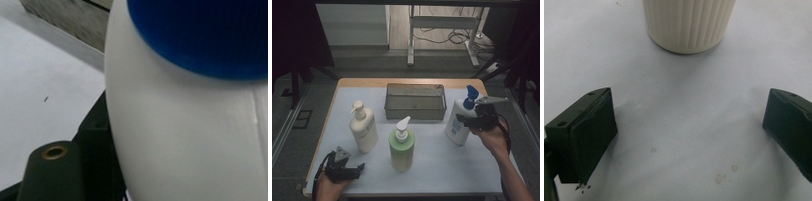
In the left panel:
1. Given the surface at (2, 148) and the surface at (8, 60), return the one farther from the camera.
The surface at (8, 60).
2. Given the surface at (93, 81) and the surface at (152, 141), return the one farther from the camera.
The surface at (93, 81).
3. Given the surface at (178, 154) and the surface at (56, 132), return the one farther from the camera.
The surface at (56, 132).
